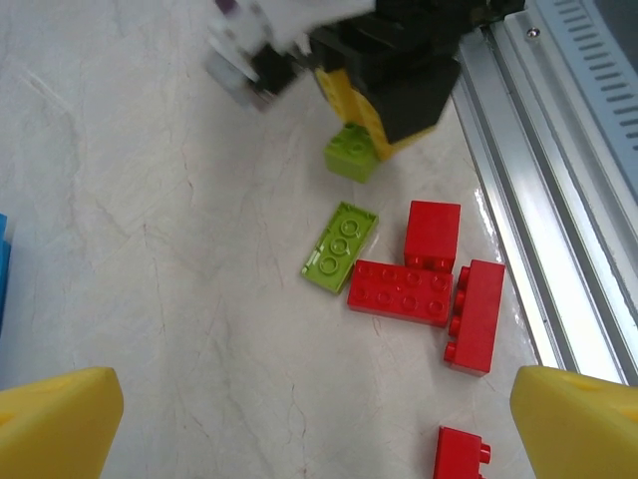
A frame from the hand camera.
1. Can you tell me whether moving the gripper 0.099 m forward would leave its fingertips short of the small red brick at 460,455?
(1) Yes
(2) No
(2) No
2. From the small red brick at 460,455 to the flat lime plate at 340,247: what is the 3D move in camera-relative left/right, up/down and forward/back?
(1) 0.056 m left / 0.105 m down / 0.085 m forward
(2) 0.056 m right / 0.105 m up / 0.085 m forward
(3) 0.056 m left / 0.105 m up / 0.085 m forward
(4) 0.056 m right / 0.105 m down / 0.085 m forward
(3) 0.056 m left / 0.105 m up / 0.085 m forward
